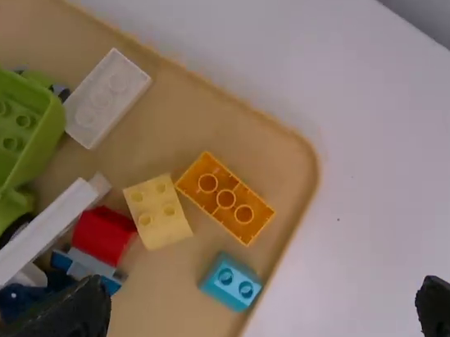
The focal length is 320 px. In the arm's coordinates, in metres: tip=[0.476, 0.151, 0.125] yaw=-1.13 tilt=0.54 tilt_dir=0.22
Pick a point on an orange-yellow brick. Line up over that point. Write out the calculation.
Orange-yellow brick: at (225, 199)
Going straight down, the gripper lands at: (235, 242)
Gap right in the image ≈ -0.007 m
Gap up in the image ≈ 0.030 m
Image right, in the arm's axes = (cos(yaw), sin(yaw)) = (cos(-1.13), sin(-1.13)) = (0.427, -0.904)
Image up, in the arm's axes = (-sin(yaw), cos(yaw)) = (0.904, 0.427)
Move = gap right × image right + gap up × image up = -0.007 × (0.427, -0.904) + 0.030 × (0.904, 0.427) = (0.024, 0.019) m
New position = tip + move = (0.476, 0.151) + (0.024, 0.019) = (0.500, 0.170) m
Length of the move = √(0.024² + 0.019²) = 0.031 m
Lined up before moving (within 0.02 m)? 0.031 ≥ 0.02, so no
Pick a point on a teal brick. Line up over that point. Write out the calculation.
Teal brick: at (232, 282)
Going straight down, the gripper lands at: (235, 242)
Gap right in the image ≈ -0.003 m
Gap up in the image ≈ -0.025 m
Image right, in the arm's axes = (cos(yaw), sin(yaw)) = (cos(-1.13), sin(-1.13)) = (0.427, -0.904)
Image up, in the arm's axes = (-sin(yaw), cos(yaw)) = (0.904, 0.427)
Move = gap right × image right + gap up × image up = -0.003 × (0.427, -0.904) + (-0.025) × (0.904, 0.427) = (-0.024, -0.008) m
New position = tip + move = (0.476, 0.151) + (-0.024, -0.008) = (0.452, 0.143) m
Length of the move = √((-0.024)² + (-0.008)²) = 0.025 m
Lined up before moving (within 0.02 m)? 0.025 ≥ 0.02, so no
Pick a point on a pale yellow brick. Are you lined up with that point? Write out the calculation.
Pale yellow brick: at (158, 211)
Going straight down, the gripper lands at: (235, 242)
Gap right in the image ≈ -0.052 m
Gap up in the image ≈ 0.021 m
Image right, in the arm's axes = (cos(yaw), sin(yaw)) = (cos(-1.13), sin(-1.13)) = (0.427, -0.904)
Image up, in the arm's axes = (-sin(yaw), cos(yaw)) = (0.904, 0.427)
Move = gap right × image right + gap up × image up = -0.052 × (0.427, -0.904) + 0.021 × (0.904, 0.427) = (-0.003, 0.056) m
New position = tip + move = (0.476, 0.151) + (-0.003, 0.056) = (0.473, 0.207) m
Length of the move = √((-0.003)² + 0.056²) = 0.056 m
Lined up (within 0.02 m)? 0.056 ≥ 0.02, so no
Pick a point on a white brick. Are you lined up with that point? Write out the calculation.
White brick: at (106, 99)
Going straight down, the gripper lands at: (235, 242)
Gap right in the image ≈ -0.088 m
Gap up in the image ≈ 0.099 m
Image right, in the arm's axes = (cos(yaw), sin(yaw)) = (cos(-1.13), sin(-1.13)) = (0.427, -0.904)
Image up, in the arm's axes = (-sin(yaw), cos(yaw)) = (0.904, 0.427)
Move = gap right × image right + gap up × image up = -0.088 × (0.427, -0.904) + 0.099 × (0.904, 0.427) = (0.052, 0.122) m
New position = tip + move = (0.476, 0.151) + (0.052, 0.122) = (0.528, 0.273) m
Length of the move = √(0.052² + 0.122²) = 0.133 m
Lined up (within 0.02 m)? 0.133 ≥ 0.02, so no
